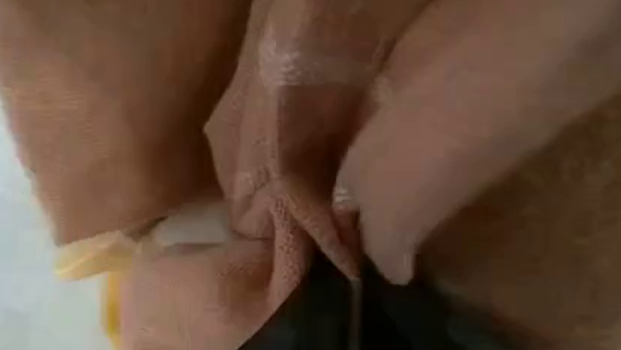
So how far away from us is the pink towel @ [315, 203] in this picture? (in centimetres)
Maybe 9.5 cm.
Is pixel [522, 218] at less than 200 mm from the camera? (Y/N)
Y
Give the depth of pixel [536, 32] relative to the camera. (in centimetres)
Estimated at 8.3 cm.
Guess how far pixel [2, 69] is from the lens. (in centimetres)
Around 9.6 cm.
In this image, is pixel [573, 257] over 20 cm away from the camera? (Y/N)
N
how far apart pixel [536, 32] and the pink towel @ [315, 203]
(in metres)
Close to 0.049 m.
